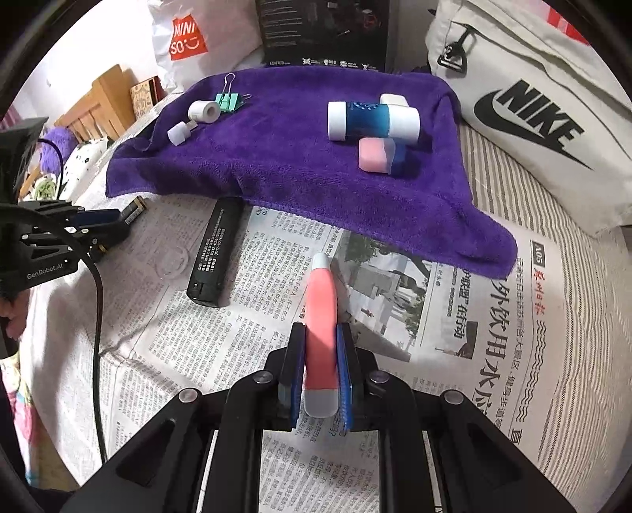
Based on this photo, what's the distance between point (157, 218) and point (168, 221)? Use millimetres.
17 millimetres.
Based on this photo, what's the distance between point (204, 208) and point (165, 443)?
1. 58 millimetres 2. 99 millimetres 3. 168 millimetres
3. 168 millimetres
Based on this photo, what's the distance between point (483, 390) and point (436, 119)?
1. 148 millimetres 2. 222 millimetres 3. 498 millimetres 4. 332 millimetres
2. 222 millimetres
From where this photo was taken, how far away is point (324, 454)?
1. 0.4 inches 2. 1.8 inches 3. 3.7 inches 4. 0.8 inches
3. 3.7 inches
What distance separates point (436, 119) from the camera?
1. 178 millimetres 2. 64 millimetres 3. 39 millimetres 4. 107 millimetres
1. 178 millimetres
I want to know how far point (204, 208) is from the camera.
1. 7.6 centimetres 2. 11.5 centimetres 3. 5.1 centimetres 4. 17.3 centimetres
4. 17.3 centimetres
